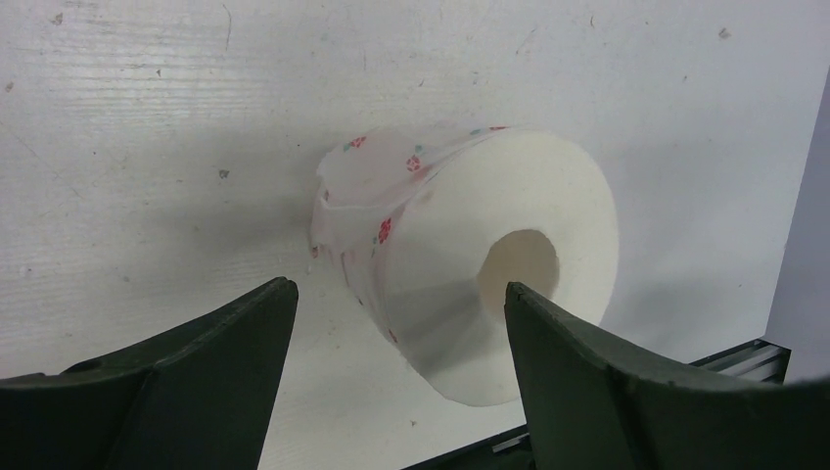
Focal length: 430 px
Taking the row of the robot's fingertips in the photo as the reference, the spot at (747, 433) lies below it.
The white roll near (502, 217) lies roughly 4.4 cm from the fingertips.
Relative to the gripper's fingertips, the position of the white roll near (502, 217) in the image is higher.
